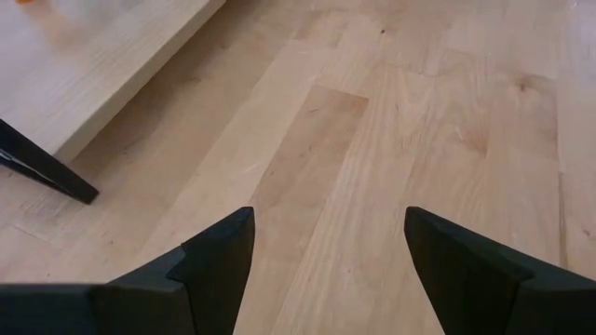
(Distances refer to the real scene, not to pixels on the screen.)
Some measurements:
Measure the straight-line distance from point (502, 261) to point (148, 190).
roughly 0.205 m
Measure the straight-line distance from point (138, 44) to point (343, 159).
roughly 0.171 m
Measure the straight-line distance from point (494, 63) to point (417, 115).
roughly 0.099 m
Point (148, 190) is it farther from camera than point (494, 63)?
no
From where the camera stands, is point (502, 261) or point (417, 115) closer?
point (502, 261)
